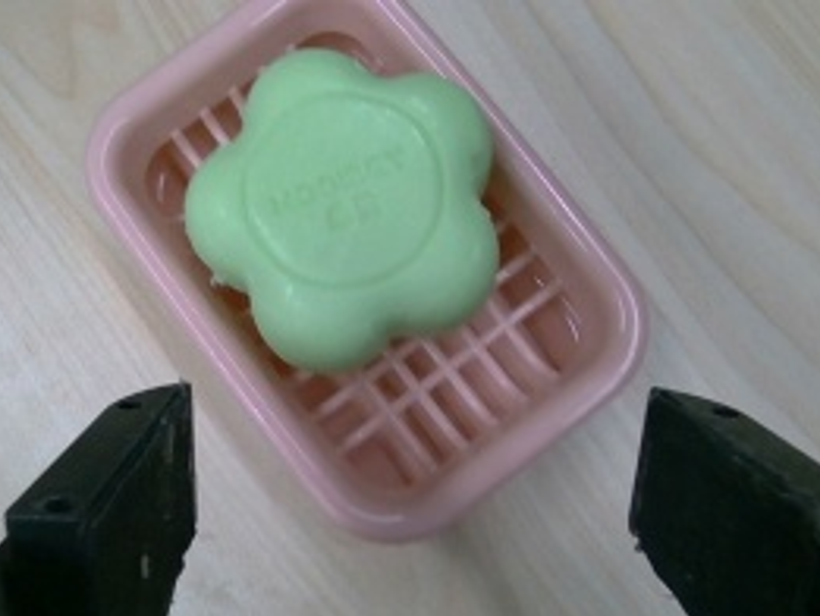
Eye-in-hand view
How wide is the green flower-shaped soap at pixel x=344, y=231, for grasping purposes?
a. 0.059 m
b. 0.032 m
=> a
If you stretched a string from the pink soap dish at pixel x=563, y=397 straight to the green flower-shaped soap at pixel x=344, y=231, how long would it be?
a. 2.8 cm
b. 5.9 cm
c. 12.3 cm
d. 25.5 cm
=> b
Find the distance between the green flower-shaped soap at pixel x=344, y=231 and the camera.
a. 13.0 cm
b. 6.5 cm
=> a
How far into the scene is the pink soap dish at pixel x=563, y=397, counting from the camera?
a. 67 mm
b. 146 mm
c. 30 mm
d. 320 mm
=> b
